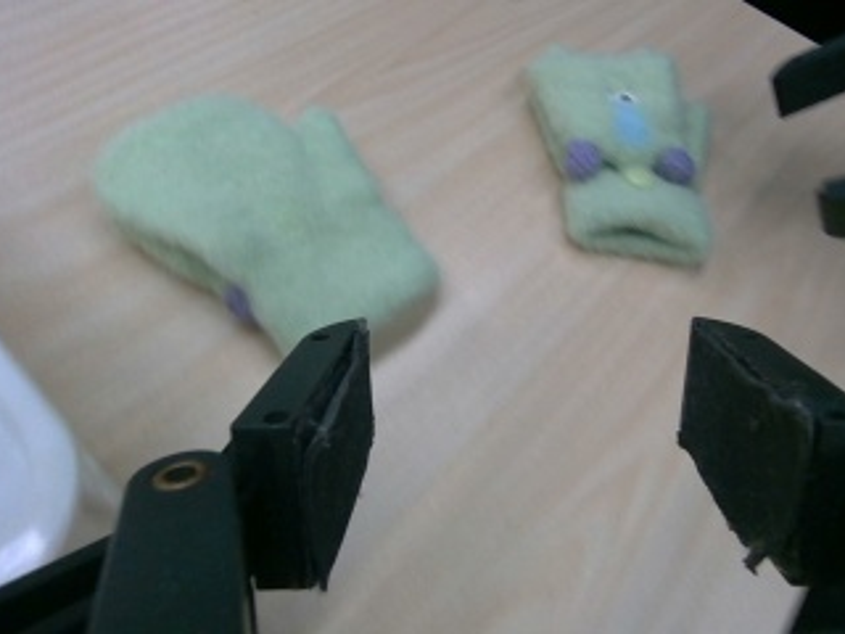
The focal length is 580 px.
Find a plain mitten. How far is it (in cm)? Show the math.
Pixel: (262, 239)
Endpoints: (184, 279), (357, 158)
Size in the image = sqrt((357 - 184)^2 + (279 - 158)^2) = 211 px
Actual size ≈ 7.7 cm
Distance = focal length * actual size / size in the image = 580 * 7.7 / 211 = 21.2 cm
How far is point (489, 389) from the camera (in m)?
0.194
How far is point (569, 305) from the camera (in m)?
0.218
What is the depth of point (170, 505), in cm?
6.2
